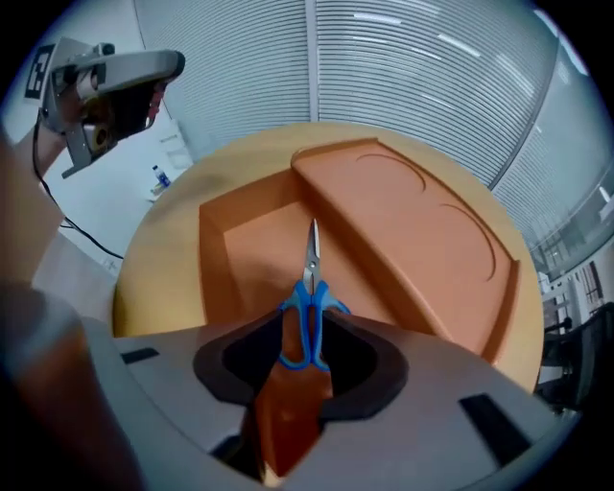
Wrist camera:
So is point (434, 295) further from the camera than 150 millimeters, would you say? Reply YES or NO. NO
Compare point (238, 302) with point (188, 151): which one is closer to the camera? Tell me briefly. Point (238, 302) is the nearer one.
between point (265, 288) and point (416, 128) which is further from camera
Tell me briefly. I'd go with point (416, 128).
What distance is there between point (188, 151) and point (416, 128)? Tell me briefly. It comes to 1604 millimeters.
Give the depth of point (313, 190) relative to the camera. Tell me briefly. Estimated at 140 millimeters.
